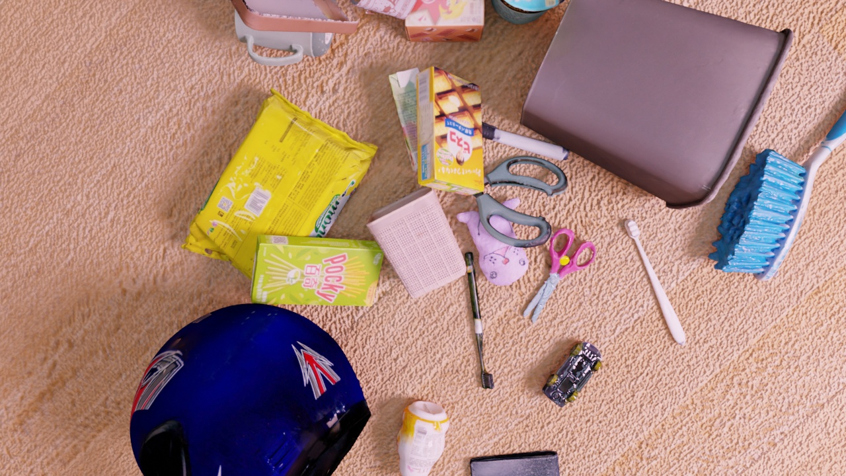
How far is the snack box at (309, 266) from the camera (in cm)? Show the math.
Endpoints: (253, 269), (379, 275)
Physical size ≈ 15.8 cm
Apparent size = sqrt((379 - 253)^2 + (275 - 269)^2) = 126 px
Focal length ≈ 610 px
Distance from the camera = focal length * physical size / apparent size = 610 * 15.8 / 126 = 76.5 cm
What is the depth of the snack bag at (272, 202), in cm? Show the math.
Endpoints: (202, 207), (372, 303)
Physical size ≈ 24.9 cm
Apparent size = sqrt((372 - 202)^2 + (303 - 207)^2) = 195 px
Distance from the camera = focal length * physical size / apparent size = 610 * 24.9 / 195 = 77.9 cm
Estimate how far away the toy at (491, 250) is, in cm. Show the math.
Endpoints: (477, 211), (497, 285)
Physical size ≈ 9.8 cm
Apparent size = sqrt((497 - 477)^2 + (285 - 211)^2) = 77 px
Distance from the camera = focal length * physical size / apparent size = 610 * 9.8 / 77 = 77.6 cm
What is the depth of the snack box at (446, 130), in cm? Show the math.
Endpoints: (449, 73), (449, 191)
Physical size ≈ 14.3 cm
Apparent size = 191 - 73 = 118 px
Distance from the camera = focal length * physical size / apparent size = 610 * 14.3 / 118 = 73.9 cm
